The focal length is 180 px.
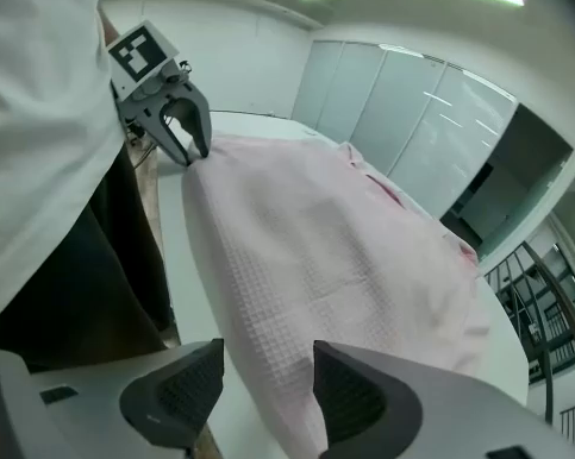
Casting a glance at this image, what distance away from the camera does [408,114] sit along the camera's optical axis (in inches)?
93.03

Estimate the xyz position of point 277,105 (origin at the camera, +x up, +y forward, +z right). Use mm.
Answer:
(2477, 3326, -133)

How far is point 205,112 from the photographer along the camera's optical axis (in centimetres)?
23.5

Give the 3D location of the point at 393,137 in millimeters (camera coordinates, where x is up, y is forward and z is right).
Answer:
(1494, 2631, 1688)

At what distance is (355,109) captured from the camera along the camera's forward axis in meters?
2.747

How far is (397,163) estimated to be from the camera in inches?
107.67

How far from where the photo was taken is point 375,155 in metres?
2.889

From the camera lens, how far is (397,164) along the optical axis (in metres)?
2.744

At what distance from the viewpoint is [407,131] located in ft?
8.119

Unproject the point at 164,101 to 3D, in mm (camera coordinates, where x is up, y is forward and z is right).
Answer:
(182, 193, -158)

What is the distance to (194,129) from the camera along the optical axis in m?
0.242

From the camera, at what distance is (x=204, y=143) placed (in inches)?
9.64
